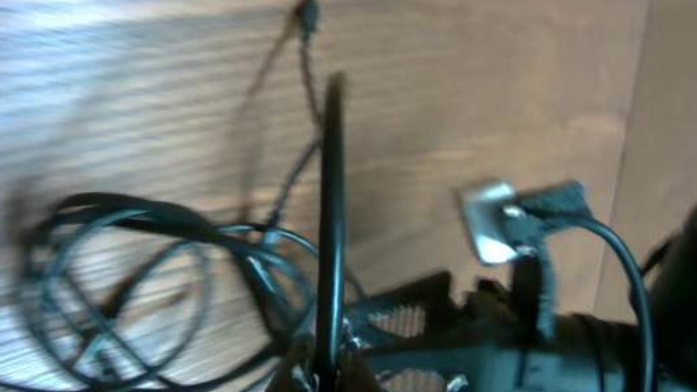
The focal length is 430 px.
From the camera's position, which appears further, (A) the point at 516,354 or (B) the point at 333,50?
(B) the point at 333,50

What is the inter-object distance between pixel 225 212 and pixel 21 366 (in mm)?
125

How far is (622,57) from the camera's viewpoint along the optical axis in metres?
0.660

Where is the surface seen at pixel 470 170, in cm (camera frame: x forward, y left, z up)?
(43.3, -12.1, 2.5)

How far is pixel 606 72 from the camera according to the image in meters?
0.625

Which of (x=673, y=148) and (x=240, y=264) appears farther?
(x=673, y=148)

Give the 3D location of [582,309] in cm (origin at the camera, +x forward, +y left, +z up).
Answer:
(78.4, -42.3, -20.5)

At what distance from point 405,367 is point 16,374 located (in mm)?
184

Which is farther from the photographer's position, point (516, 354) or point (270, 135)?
point (270, 135)

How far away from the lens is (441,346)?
18.6 cm

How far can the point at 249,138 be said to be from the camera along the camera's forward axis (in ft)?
0.845

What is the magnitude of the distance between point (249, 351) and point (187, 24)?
0.207 meters

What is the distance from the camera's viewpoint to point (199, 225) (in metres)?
0.243

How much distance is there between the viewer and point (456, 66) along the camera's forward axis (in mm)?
383

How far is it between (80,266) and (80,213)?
27mm

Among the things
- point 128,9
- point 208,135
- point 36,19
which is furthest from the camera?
point 208,135

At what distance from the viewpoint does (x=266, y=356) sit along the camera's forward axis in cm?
30.1

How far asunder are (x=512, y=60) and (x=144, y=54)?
363 millimetres

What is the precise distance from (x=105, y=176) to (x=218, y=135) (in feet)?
0.210

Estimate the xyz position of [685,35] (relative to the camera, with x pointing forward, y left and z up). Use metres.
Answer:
(0.664, -0.505, 0.241)

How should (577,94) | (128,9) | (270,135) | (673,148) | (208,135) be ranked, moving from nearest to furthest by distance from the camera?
(128,9) < (208,135) < (270,135) < (577,94) < (673,148)

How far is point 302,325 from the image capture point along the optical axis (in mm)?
305

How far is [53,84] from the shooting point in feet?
0.607
